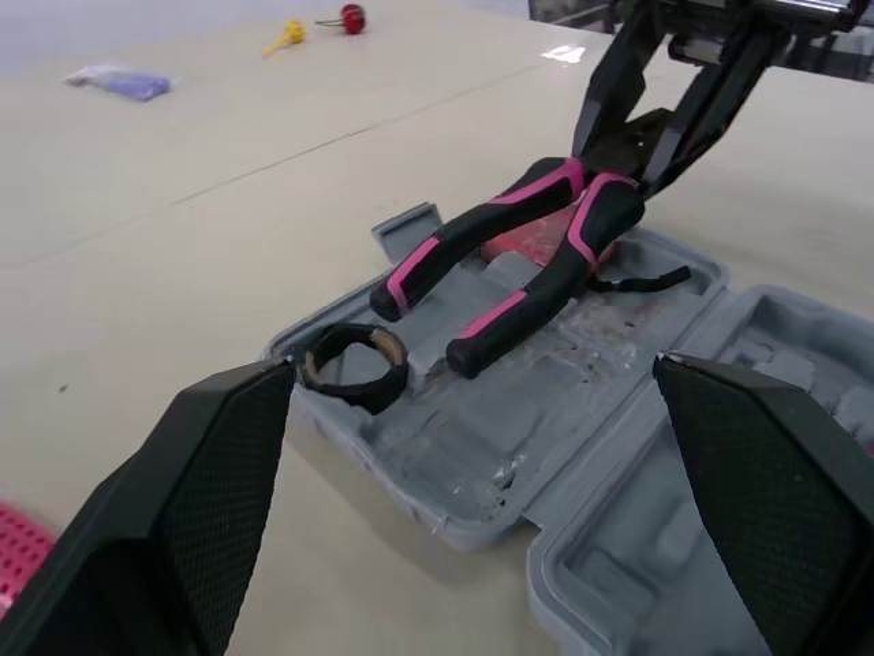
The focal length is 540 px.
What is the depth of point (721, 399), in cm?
8.0
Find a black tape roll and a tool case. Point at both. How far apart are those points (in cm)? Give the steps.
Black tape roll: at (374, 395), depth ≈ 20.6 cm
Tool case: at (556, 440), depth ≈ 19.2 cm
Gap in the image plane ≈ 6.8 cm
Depth gap = 20.6 - 19.2 = 1.4 cm
Total distance = √(gap in the image plane² + depth gap²) = √(6.8² + 1.4²) = 6.9 cm
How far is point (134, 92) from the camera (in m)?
0.498
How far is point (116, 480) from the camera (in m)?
0.062
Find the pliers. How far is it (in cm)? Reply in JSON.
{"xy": [623, 160], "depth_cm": 22.3}
